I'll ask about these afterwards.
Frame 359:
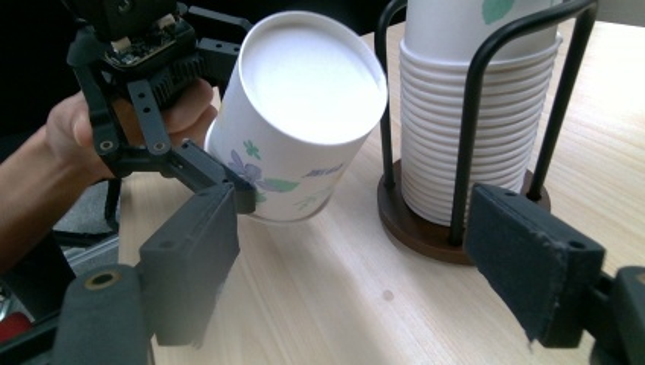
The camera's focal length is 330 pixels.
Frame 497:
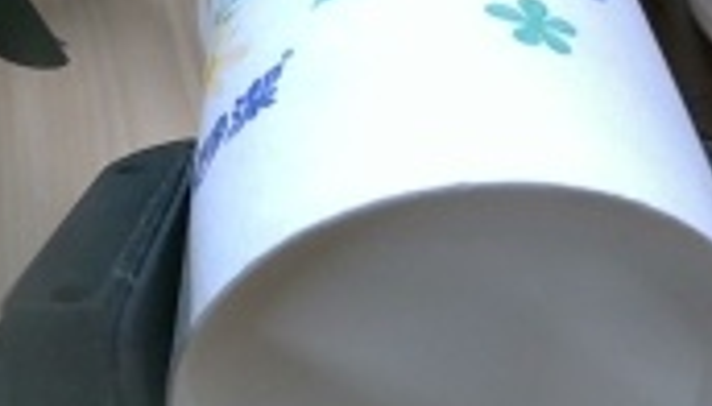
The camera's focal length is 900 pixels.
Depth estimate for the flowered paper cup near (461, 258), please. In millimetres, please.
Approx. 61 millimeters
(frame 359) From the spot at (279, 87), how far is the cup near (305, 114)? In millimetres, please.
Approx. 13 millimeters
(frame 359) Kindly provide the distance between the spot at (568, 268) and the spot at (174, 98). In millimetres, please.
Approx. 206 millimeters
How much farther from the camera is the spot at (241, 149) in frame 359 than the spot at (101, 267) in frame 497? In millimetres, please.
63 millimeters
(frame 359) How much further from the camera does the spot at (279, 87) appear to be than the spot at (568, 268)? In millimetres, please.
Approx. 51 millimeters
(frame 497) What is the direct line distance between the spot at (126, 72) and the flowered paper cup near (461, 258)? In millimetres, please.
Approx. 205 millimeters
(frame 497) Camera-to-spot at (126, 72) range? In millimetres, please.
Approx. 249 millimeters
